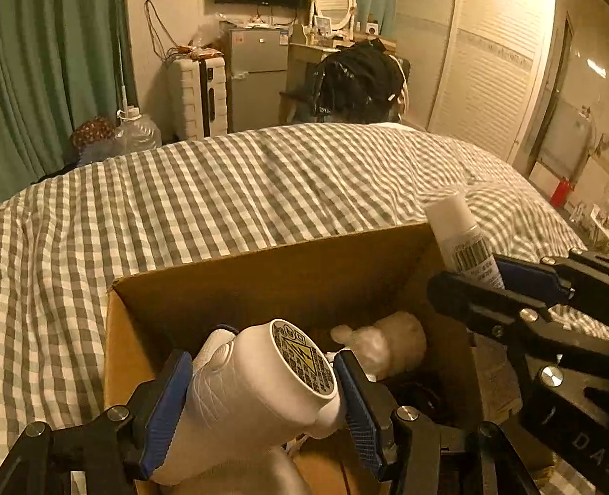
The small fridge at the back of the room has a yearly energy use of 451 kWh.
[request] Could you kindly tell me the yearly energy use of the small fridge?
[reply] 451 kWh
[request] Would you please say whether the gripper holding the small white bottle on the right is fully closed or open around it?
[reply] It is partly open, with its jaws around the bottle.
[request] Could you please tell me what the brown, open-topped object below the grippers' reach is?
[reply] A cardboard box
[request] Quick check: how far is the small fridge at pixel (258, 76) from the open cardboard box at pixel (273, 268)?
[reply] It comes to 72.7 inches.
[request] How far away does the white hair dryer at pixel (264, 393) sit from the point where this was shot?
[reply] It's 3.0 inches away.
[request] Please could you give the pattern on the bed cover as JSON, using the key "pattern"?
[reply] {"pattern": "checked"}
[request] Depth to the small fridge at pixel (258, 76), please.
[reply] Somewhere near 64.4 inches.
